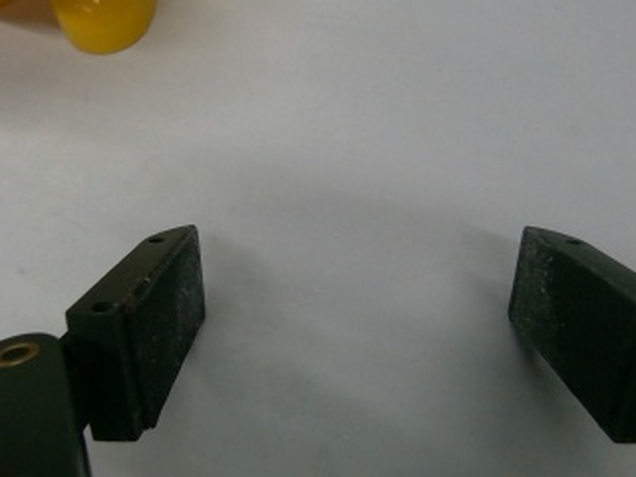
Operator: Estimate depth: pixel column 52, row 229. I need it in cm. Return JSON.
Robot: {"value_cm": 11.3}
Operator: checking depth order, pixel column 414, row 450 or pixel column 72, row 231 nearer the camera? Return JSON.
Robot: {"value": "pixel column 414, row 450"}
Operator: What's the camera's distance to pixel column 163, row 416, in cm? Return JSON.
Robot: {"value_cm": 9.2}
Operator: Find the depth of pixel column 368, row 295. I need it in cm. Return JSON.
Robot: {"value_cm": 10.5}
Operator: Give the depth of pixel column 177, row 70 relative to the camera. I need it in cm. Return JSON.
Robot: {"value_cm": 14.1}
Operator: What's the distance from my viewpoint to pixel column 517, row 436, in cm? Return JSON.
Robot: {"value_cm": 9.1}
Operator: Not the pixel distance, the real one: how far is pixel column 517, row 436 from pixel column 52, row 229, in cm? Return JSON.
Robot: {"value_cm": 12.2}
